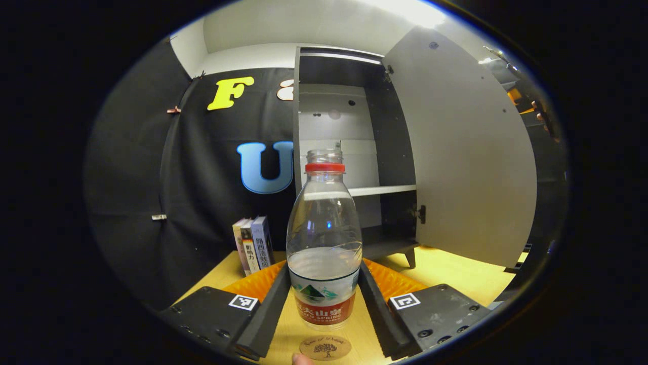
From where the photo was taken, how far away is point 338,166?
11.2 centimetres

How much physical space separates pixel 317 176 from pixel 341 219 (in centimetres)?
3.8

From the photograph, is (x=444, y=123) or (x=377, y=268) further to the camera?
(x=444, y=123)

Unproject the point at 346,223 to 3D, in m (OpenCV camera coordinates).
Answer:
(0.017, 0.030, 0.108)

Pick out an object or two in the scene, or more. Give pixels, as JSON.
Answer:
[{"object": "tall grey cabinet door", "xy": [471, 152]}, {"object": "small round wooden coaster", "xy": [324, 347]}]

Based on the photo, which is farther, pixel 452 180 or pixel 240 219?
pixel 240 219

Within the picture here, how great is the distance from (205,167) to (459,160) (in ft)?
3.331

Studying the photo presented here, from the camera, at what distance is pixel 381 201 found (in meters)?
0.635

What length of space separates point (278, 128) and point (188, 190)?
63.3 centimetres

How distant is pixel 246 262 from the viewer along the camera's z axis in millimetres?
412

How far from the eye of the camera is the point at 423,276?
36.3 centimetres

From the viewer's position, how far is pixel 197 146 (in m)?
0.671

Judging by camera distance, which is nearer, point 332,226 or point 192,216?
point 332,226

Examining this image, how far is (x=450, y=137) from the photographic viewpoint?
281 mm

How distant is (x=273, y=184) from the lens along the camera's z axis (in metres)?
0.770

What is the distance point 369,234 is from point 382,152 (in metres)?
0.376

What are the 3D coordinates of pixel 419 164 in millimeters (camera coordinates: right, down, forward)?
(284, -67, 408)

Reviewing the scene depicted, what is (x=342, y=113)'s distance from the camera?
0.669 meters
